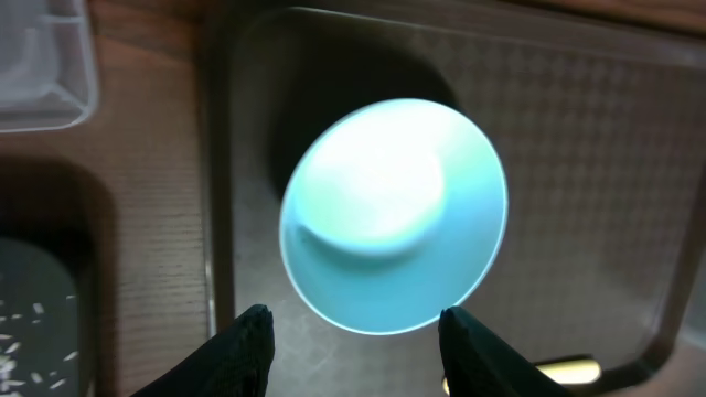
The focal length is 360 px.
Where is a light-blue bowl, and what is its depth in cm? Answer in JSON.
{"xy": [378, 290], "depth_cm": 21.0}
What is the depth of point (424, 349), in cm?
26.1
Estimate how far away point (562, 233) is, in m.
0.28
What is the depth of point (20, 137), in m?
0.16
